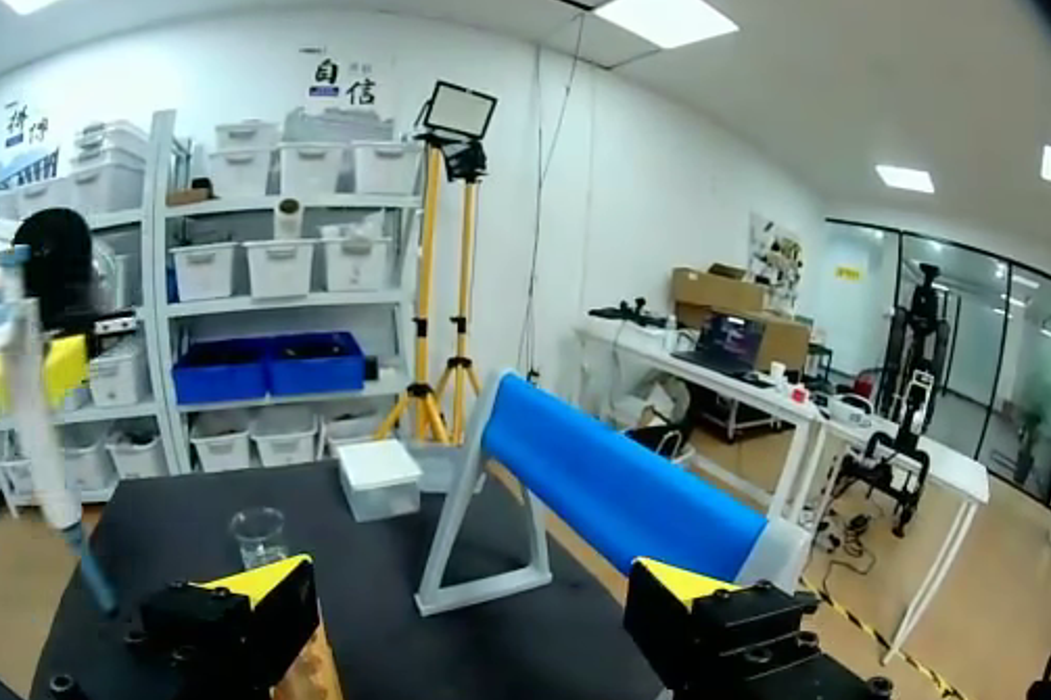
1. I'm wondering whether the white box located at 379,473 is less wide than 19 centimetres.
Yes.
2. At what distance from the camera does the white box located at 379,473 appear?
Approximately 0.615 metres.
